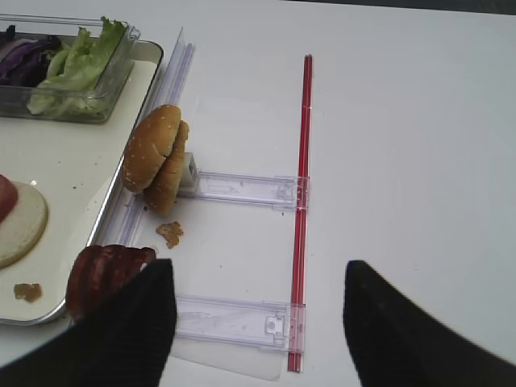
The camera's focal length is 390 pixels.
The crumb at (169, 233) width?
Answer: approx. 2.0 cm
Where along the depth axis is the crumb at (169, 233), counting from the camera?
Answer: approx. 37.3 cm
